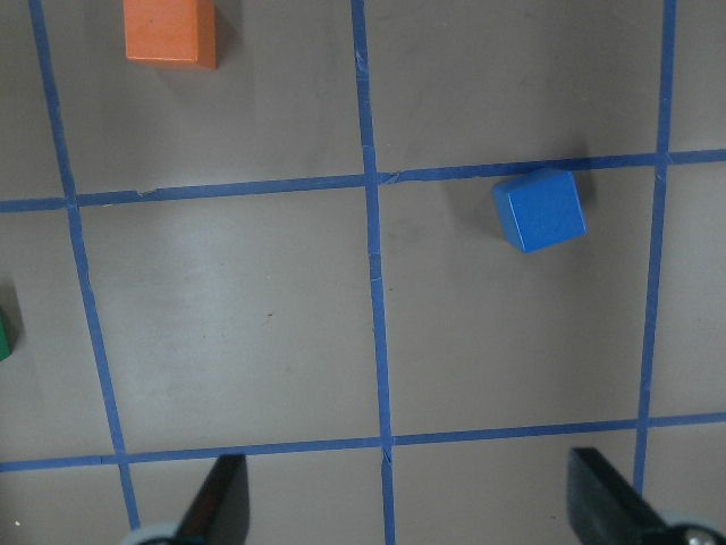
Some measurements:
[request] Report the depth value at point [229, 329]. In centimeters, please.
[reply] Around 45.6 cm.
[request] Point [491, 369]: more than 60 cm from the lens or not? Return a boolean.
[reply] False
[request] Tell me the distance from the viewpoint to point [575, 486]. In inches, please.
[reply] Around 5.5 in.
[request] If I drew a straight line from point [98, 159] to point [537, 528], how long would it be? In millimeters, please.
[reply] Around 519 mm.
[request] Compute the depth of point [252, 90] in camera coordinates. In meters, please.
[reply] Around 0.409 m.
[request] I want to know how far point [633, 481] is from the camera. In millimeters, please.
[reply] Around 500 mm.
